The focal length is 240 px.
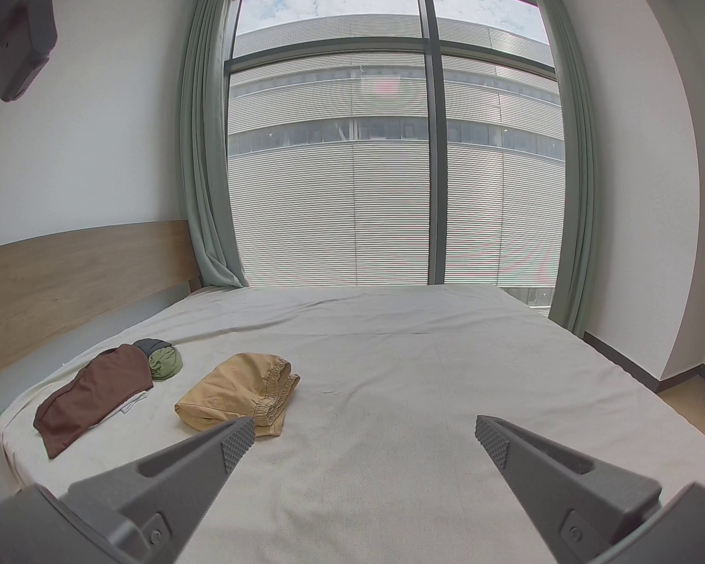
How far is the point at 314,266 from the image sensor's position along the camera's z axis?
1.557 metres

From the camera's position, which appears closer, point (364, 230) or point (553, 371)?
point (553, 371)

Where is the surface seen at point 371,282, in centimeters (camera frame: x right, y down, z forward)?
(12.7, 0.3, 157.6)

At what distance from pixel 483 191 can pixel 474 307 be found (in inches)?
32.43

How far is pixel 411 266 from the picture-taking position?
5.106 feet

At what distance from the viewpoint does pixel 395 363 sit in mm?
616

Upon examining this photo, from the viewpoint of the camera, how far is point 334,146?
1.406 metres

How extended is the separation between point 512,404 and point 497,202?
135.2cm

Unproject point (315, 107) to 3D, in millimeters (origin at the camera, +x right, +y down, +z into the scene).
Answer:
(-250, -1132, 1358)

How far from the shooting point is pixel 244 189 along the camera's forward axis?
1.451 metres

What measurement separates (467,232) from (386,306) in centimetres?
79.4

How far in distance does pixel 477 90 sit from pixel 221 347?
2.020m

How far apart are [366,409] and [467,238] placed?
130.9 centimetres

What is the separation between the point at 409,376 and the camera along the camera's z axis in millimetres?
554

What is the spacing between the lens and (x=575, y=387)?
0.414 m

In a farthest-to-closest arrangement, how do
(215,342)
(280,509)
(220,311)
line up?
(220,311)
(215,342)
(280,509)

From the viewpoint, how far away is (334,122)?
4.510 ft

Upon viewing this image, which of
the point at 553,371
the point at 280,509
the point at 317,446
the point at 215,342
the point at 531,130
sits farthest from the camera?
the point at 531,130

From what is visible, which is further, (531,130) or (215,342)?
(531,130)

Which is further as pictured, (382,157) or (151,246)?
(382,157)

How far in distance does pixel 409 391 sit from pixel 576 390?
43.0cm

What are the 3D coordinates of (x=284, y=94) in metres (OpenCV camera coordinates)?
(-0.459, -1.252, 1.343)

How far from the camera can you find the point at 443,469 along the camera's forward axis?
11.75 inches
